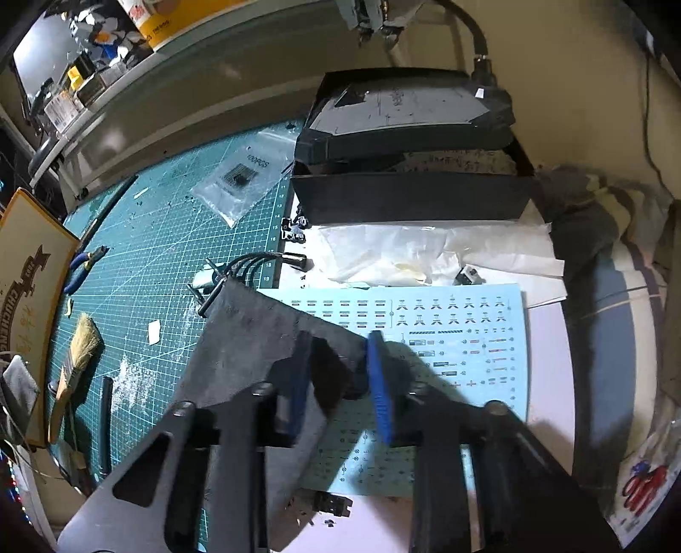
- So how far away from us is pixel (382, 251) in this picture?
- Close to 0.154m.
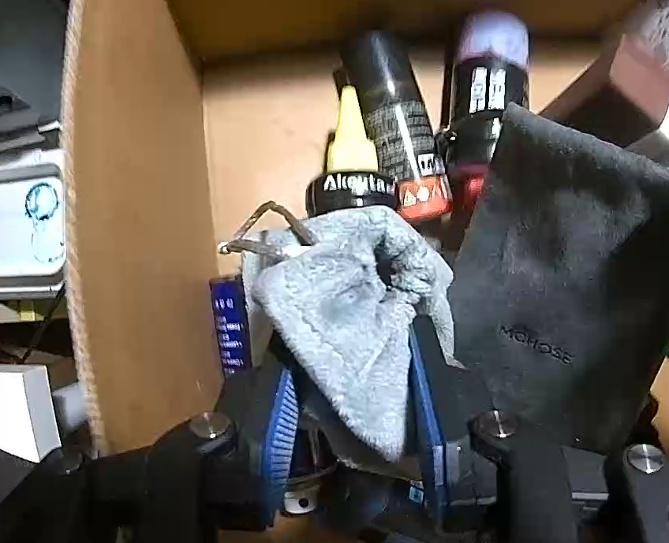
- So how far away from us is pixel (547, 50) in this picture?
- Close to 0.260m.
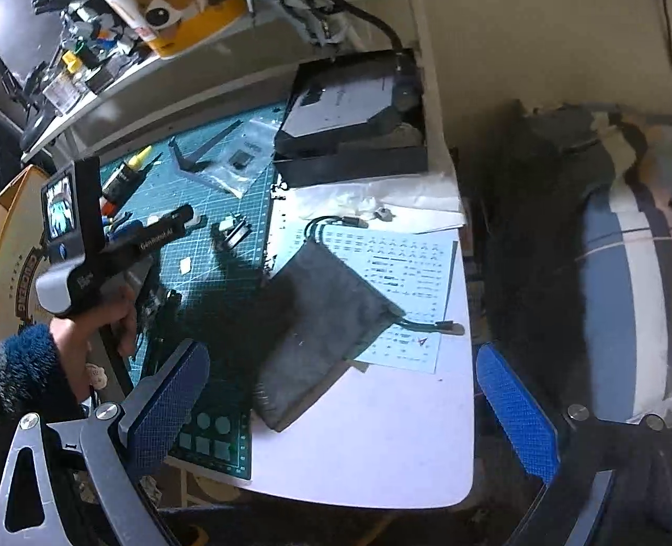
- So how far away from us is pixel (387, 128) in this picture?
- Close to 0.249m.
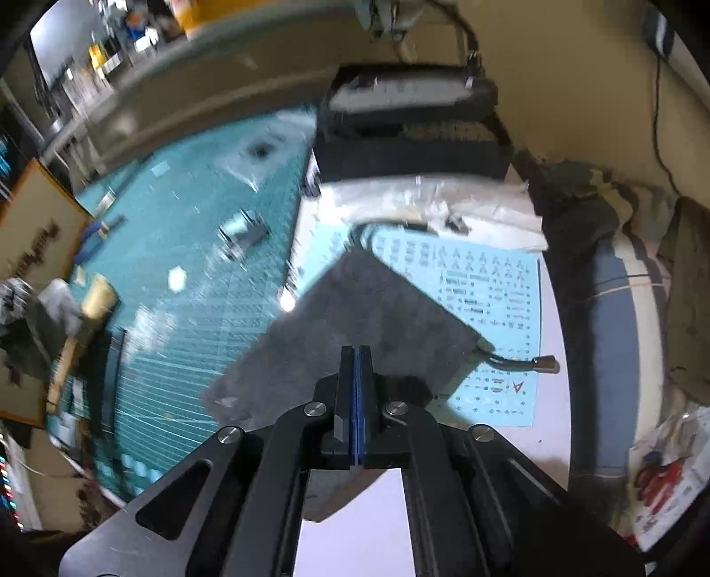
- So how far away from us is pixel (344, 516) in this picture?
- Close to 0.113m.
